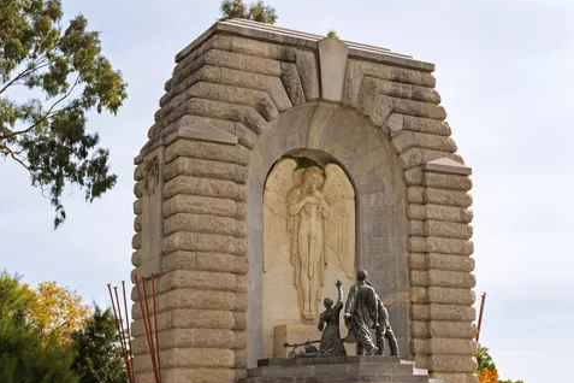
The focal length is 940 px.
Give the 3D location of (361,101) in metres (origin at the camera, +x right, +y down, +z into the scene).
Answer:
(1.74, -2.09, 21.78)

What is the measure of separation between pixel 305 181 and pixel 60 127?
385 inches

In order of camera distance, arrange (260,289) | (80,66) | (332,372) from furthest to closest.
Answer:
(80,66) > (260,289) > (332,372)

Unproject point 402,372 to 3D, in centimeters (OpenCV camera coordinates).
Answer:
(218, 342, 1765)

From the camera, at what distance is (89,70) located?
2859 cm

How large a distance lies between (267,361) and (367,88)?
7001 millimetres

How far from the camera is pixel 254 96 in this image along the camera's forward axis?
807 inches

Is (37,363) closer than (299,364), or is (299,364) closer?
(299,364)

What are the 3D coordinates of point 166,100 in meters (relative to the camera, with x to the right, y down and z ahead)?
(-2.79, -2.11, 21.80)

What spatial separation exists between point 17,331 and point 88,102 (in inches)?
312

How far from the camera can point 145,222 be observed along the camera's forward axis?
20547 mm

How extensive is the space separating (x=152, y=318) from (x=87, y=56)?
37.9ft

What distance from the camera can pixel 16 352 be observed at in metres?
23.8

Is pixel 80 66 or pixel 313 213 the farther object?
pixel 80 66

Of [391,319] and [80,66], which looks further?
[80,66]

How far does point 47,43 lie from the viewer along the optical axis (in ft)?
91.1

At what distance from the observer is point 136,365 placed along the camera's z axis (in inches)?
797

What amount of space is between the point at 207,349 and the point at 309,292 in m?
3.56

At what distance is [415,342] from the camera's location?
2112 centimetres

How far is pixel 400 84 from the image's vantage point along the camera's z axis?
22.4 metres

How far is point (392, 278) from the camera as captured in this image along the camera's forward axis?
21.7 meters

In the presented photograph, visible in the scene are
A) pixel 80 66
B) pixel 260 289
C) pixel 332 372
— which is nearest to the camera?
pixel 332 372

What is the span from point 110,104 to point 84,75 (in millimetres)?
1151
